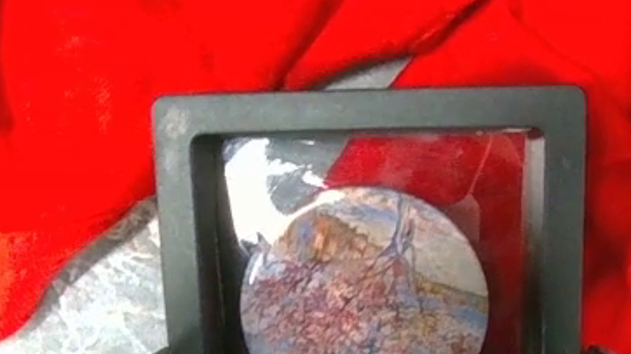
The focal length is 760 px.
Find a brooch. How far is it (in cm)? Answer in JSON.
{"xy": [365, 306], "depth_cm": 13.2}
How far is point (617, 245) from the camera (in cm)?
13.1
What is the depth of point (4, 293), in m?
0.137
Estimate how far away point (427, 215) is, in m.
0.130
